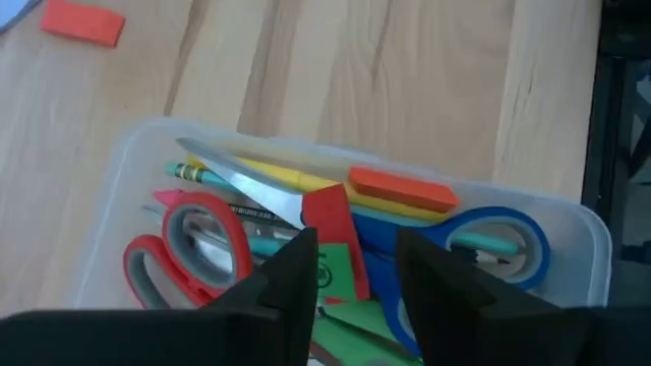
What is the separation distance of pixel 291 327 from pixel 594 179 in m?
0.175

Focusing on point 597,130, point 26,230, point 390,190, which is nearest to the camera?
point 390,190

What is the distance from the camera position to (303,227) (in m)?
0.146

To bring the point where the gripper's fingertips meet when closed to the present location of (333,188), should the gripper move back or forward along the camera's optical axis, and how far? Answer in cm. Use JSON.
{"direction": "forward", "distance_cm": 3.1}

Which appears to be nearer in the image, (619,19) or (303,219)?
(303,219)

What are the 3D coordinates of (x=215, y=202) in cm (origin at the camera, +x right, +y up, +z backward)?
(-5.0, -0.7, -14.7)

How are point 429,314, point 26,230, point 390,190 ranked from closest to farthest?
point 429,314, point 390,190, point 26,230

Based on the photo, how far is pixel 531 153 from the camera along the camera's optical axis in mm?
169

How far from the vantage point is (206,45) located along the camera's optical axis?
0.644ft

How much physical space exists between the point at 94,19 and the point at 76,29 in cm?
1.2

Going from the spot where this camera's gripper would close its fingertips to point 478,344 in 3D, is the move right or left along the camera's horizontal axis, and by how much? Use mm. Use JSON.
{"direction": "right", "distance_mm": 17}

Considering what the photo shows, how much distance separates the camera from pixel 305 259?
3.24 inches

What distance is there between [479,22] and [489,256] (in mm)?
127

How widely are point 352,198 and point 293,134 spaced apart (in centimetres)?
5.7

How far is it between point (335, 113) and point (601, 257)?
13.7cm

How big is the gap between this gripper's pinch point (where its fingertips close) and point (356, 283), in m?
0.035

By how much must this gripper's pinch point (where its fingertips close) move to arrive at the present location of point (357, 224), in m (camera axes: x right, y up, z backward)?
(0.003, 0.002, -0.038)

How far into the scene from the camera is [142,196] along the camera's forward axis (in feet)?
0.614

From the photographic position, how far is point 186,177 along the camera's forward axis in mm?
163

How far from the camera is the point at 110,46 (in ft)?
0.663

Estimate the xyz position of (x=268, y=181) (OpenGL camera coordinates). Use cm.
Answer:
(-2.8, 0.2, -15.3)

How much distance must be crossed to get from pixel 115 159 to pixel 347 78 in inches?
5.63

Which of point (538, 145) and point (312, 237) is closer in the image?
point (312, 237)

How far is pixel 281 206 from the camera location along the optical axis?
149mm

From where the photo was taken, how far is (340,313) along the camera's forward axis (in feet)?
0.490

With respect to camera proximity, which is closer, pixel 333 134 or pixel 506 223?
pixel 506 223

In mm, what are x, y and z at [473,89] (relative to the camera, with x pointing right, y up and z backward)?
(78, 52, -176)
